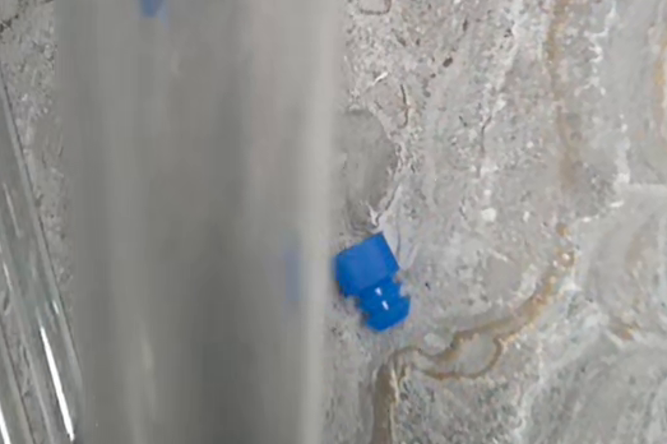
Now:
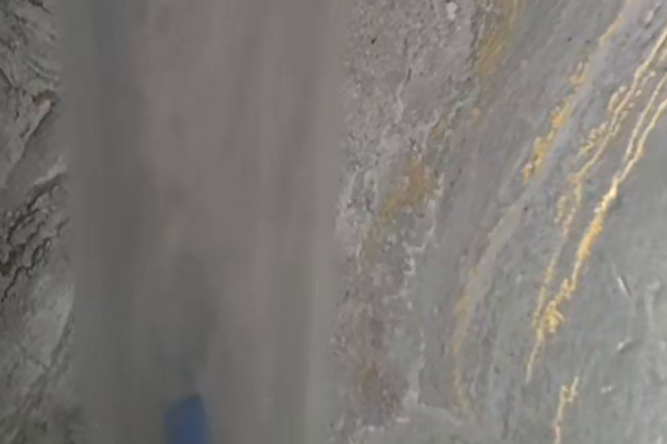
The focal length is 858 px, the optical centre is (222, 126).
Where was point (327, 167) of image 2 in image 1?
out of view
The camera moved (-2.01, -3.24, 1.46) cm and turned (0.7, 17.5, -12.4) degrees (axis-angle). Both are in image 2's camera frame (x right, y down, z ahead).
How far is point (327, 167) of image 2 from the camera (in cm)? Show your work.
Match in image 1: out of view, so can't triangulate
Depth ~ 21.1 cm
